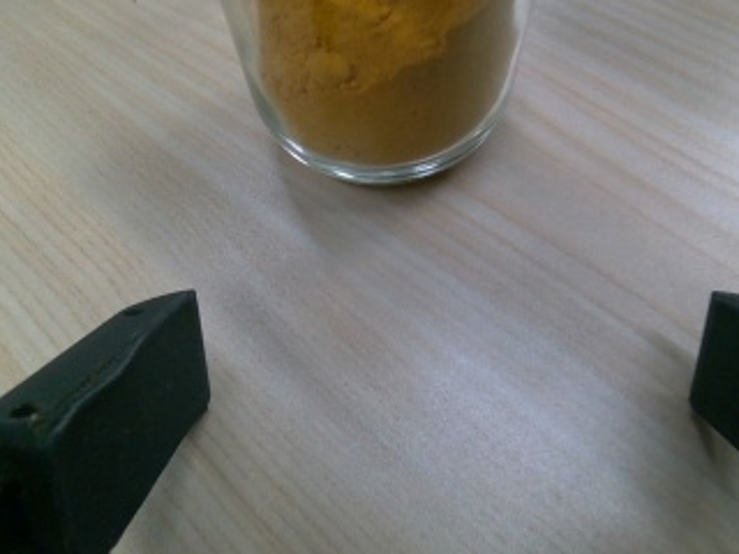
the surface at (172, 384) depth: 8.5 cm
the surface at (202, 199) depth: 15.7 cm
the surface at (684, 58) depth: 17.2 cm
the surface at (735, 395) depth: 7.8 cm
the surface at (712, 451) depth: 11.1 cm
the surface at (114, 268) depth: 14.8 cm
